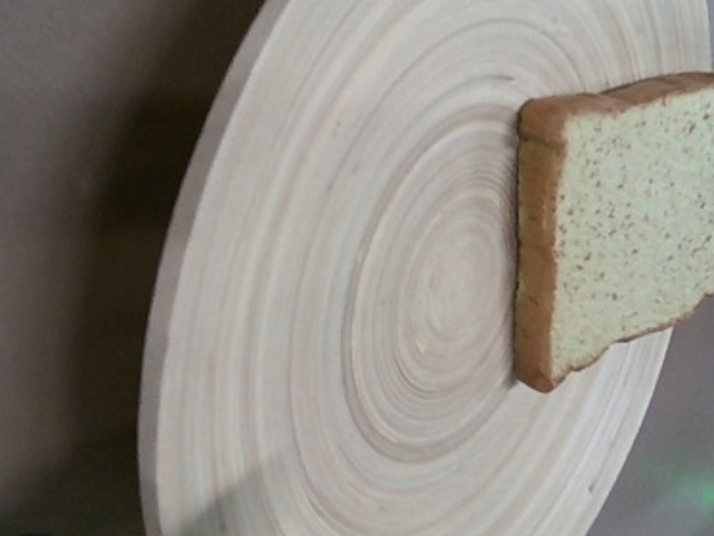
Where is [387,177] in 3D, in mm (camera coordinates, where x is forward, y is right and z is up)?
(218, 9, 27)

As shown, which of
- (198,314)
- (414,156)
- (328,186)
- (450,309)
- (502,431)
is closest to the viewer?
(198,314)

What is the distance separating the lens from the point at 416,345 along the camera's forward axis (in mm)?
257

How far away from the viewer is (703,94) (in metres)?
0.293

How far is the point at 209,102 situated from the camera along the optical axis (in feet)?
0.599

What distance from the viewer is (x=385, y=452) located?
253 millimetres

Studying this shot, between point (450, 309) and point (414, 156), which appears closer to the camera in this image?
point (414, 156)

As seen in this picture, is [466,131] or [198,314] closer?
[198,314]

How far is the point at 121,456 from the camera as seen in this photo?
18.7 cm

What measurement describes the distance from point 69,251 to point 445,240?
0.433 feet

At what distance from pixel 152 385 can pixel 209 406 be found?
0.023 metres

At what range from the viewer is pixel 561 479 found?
1.105ft

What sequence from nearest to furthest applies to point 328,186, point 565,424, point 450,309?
point 328,186 → point 450,309 → point 565,424

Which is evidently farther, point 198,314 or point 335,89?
point 335,89

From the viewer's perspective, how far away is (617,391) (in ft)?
1.148

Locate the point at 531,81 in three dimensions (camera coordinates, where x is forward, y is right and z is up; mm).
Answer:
(262, 61, 65)

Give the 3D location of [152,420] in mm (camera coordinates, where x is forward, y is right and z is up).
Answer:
(141, -39, -29)

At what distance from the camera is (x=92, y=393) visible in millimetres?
176

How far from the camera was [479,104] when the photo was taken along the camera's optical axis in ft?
0.806

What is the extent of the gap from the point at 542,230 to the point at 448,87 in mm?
75

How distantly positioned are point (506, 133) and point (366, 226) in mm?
76

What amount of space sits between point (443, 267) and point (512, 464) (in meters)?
0.110

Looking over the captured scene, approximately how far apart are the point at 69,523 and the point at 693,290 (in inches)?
10.90
